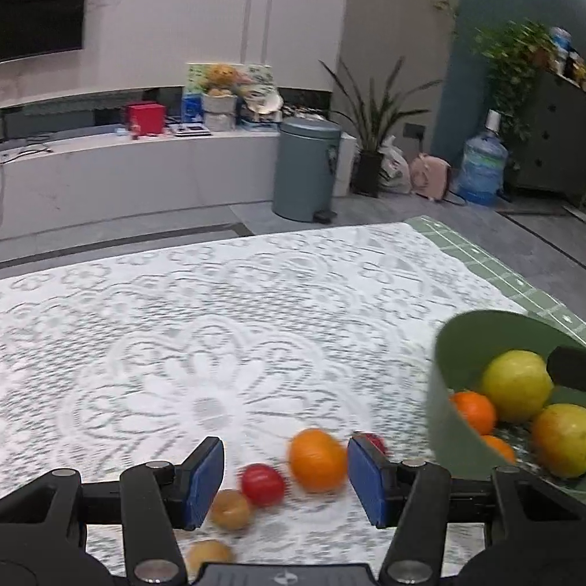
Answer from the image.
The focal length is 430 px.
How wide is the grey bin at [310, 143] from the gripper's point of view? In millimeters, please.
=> roughly 238 mm
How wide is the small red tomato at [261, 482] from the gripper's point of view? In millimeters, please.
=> roughly 29 mm
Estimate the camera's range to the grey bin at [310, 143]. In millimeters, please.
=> roughly 1523 mm
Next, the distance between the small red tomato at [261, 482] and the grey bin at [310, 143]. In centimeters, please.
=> roughly 152.3 cm
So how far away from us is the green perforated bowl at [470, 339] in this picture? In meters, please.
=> roughly 0.350 m
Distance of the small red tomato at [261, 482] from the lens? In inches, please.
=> roughly 10.5 in
